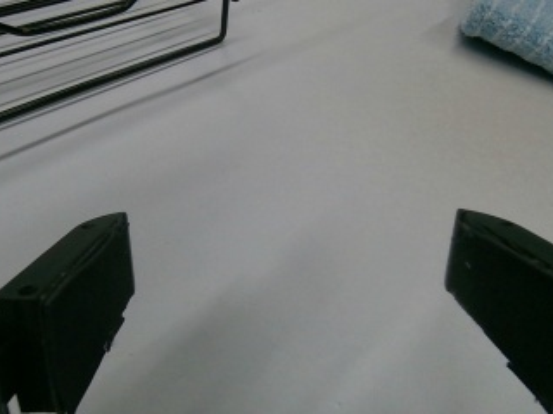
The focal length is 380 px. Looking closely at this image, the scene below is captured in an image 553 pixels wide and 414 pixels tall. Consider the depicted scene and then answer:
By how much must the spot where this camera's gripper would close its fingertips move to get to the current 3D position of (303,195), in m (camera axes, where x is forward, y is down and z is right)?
(0.067, -0.013, 0.011)

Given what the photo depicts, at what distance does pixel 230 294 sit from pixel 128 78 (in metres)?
0.150

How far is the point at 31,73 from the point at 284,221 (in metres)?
0.175

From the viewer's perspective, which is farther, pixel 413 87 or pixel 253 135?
pixel 413 87

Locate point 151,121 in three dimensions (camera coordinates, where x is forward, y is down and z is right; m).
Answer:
(0.198, -0.046, -0.068)

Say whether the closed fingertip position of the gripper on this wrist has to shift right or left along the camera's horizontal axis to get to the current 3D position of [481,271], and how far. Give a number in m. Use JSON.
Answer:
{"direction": "right", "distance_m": 0.042}

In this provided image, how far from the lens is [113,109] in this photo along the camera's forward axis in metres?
0.200

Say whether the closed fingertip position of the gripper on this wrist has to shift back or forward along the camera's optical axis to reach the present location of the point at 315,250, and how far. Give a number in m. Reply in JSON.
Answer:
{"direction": "forward", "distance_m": 0.049}

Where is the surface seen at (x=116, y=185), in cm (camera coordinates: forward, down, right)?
(17.0, -1.0, -7.4)

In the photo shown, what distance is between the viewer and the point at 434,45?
28.7cm

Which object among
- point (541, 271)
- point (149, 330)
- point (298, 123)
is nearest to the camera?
point (541, 271)

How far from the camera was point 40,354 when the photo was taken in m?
0.059

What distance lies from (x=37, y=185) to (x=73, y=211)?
0.079 ft

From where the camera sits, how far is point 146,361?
4.97 inches

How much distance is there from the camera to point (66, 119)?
0.627 feet

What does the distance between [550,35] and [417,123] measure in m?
0.127

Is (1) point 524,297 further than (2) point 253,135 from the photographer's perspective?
No

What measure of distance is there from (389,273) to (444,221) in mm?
44

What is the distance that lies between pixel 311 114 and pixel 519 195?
4.56 inches

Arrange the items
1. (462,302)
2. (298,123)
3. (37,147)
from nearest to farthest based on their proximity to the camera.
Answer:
(462,302)
(37,147)
(298,123)

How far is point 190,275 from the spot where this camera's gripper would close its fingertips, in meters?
0.053

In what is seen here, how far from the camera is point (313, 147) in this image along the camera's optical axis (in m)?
0.202

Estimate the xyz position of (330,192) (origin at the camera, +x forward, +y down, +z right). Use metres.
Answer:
(0.185, -0.007, 0.026)

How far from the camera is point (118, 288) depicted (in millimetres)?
84

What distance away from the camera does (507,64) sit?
0.281 metres

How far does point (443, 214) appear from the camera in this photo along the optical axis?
0.608 ft

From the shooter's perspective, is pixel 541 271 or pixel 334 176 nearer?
pixel 541 271
